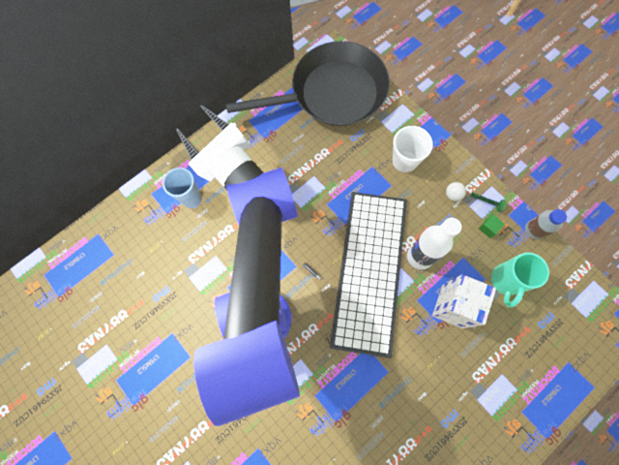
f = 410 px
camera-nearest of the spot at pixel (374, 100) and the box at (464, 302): box at (464, 302)
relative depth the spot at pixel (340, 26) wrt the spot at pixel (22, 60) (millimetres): 1383
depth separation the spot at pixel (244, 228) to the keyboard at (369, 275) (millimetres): 228
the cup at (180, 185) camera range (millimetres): 947
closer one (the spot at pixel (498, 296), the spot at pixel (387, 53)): spot at pixel (498, 296)
